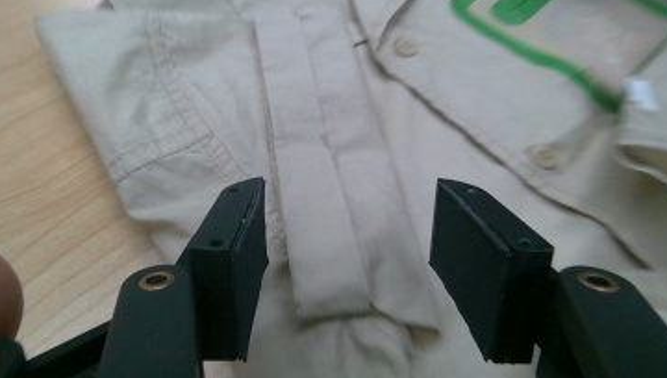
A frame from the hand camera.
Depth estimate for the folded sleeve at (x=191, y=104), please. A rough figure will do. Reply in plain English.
The camera depth at the folded sleeve at (x=191, y=104) is 159 mm.
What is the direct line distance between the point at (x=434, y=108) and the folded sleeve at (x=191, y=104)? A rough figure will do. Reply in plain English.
Between the point at (x=434, y=108) and the folded sleeve at (x=191, y=104), the distance is 105 mm.
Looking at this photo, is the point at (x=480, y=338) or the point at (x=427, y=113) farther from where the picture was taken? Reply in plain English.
As for the point at (x=480, y=338) and the point at (x=427, y=113), the farther away is the point at (x=427, y=113).
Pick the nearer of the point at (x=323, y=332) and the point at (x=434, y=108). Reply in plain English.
For the point at (x=323, y=332) versus the point at (x=434, y=108), closer to the camera is the point at (x=323, y=332).
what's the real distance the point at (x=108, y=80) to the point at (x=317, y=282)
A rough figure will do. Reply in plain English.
The segment joining the point at (x=108, y=80) and the point at (x=317, y=282) has a length of 117 mm.
